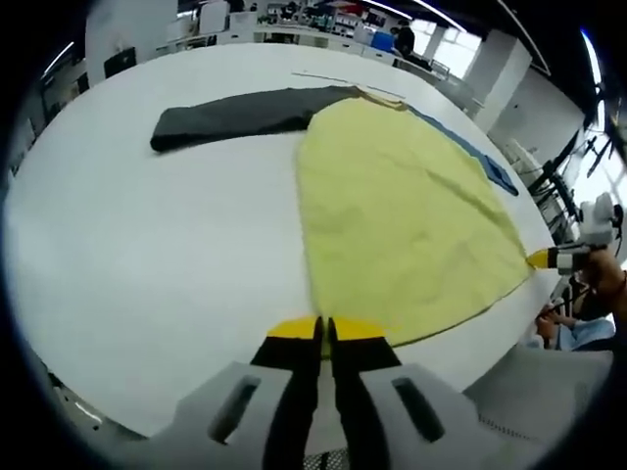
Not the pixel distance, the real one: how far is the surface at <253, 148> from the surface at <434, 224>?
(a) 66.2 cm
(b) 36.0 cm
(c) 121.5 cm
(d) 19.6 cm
d
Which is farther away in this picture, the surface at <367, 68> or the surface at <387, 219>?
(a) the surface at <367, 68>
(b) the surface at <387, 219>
a
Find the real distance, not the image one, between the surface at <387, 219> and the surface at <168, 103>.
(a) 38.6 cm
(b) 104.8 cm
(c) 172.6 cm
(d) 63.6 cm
a
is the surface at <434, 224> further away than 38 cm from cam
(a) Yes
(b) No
b
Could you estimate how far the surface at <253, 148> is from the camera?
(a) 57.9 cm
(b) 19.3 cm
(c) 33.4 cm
b
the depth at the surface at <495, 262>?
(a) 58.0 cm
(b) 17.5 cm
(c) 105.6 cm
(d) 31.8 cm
b
